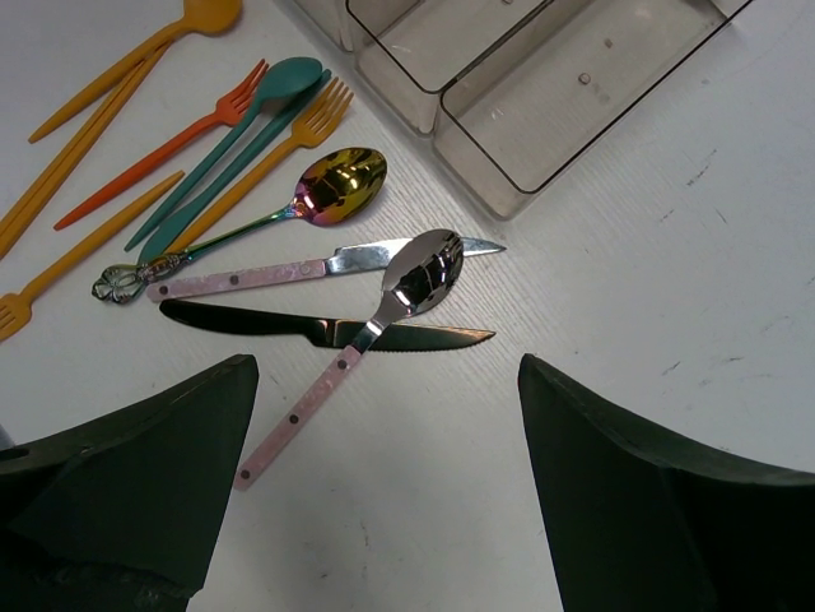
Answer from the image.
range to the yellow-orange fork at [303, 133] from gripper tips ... 0.240 metres.
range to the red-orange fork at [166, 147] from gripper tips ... 0.269 metres.
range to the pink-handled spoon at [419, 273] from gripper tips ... 0.169 metres.
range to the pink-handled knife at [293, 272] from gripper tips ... 0.196 metres.
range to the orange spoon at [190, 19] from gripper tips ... 0.319 metres.
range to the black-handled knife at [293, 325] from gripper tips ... 0.190 metres.
